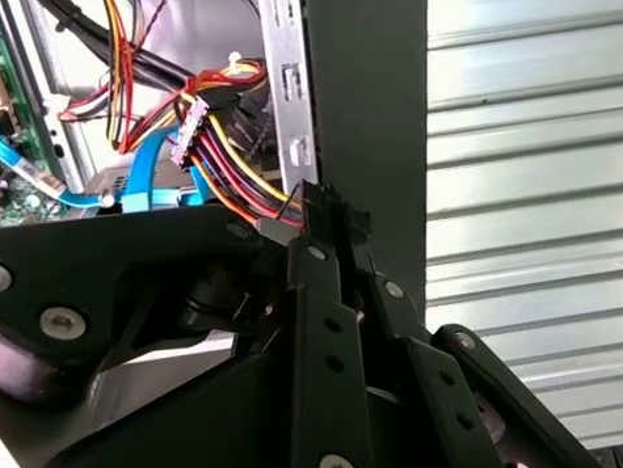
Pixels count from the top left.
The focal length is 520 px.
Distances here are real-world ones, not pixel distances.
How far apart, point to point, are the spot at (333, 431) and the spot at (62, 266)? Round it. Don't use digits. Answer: Five centimetres.
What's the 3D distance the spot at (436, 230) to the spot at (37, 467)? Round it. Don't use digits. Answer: Thirty-six centimetres.
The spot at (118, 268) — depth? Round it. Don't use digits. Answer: Nine centimetres.
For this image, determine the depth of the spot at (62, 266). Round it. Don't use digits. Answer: Eight centimetres.
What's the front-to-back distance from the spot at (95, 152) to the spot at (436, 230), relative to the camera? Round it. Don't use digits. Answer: Seven centimetres.
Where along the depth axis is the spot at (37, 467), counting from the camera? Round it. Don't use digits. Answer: Six centimetres.
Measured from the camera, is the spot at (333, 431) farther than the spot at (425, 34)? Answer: No.
